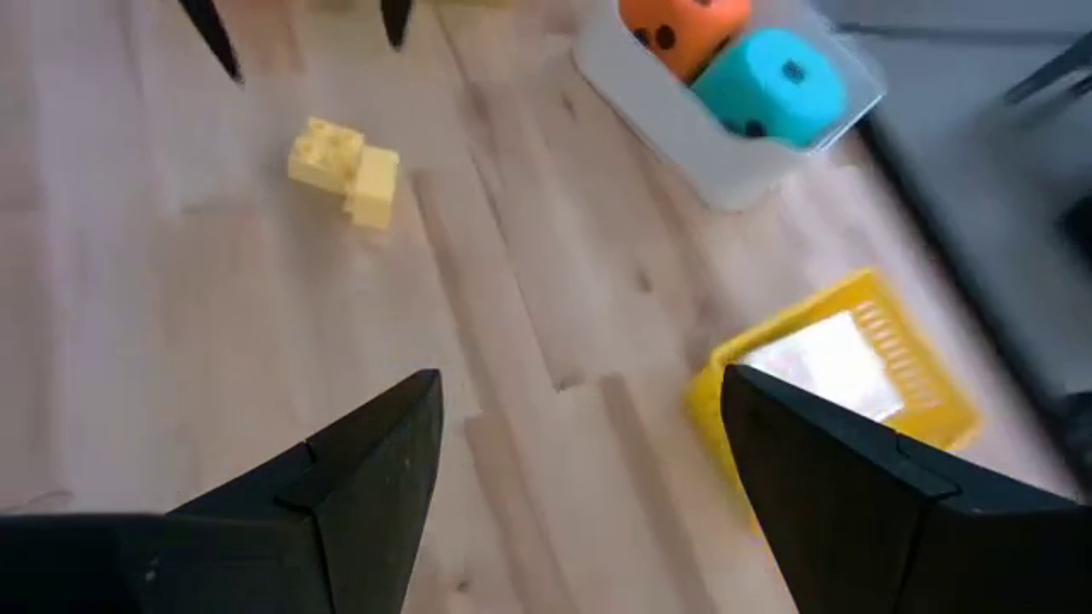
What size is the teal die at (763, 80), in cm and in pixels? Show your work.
Real size ≈ 8.0 cm
Opposite edges: (731, 48), (820, 137)
Apparent size = √((820 - 731)² + (137 - 48)²) = 126 px
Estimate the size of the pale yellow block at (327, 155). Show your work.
Real size ≈ 3.3 cm
Opposite edges: (293, 144), (355, 164)
Apparent size = √((355 - 293)² + (164 - 144)²) = 65 px
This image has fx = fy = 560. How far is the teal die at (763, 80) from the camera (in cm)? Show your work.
Depth = focal length × real size / apparent size = 560 × 8.0 / 126 = 35.6 cm
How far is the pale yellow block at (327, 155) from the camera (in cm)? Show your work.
Depth = focal length × real size / apparent size = 560 × 3.3 / 65 = 28.4 cm
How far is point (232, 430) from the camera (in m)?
0.252
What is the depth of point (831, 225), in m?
0.437
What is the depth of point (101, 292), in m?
0.258
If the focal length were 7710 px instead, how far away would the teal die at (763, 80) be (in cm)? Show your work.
Depth = focal length × real size / apparent size = 7710 × 8.0 / 126 = 489.5 cm
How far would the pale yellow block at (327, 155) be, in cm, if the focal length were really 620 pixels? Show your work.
Depth = focal length × real size / apparent size = 620 × 3.3 / 65 = 31.5 cm
